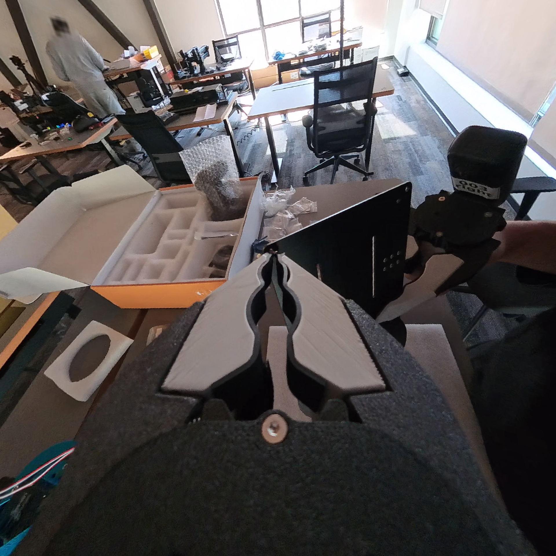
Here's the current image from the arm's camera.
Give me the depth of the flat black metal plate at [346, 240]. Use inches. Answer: 6.7 in
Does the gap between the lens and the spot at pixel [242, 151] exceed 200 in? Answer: Nope
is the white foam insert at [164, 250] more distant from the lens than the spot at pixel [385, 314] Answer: Yep
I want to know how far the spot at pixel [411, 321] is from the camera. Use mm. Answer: 385 mm
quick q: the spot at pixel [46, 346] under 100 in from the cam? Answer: Yep
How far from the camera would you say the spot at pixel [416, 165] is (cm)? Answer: 242.4 cm
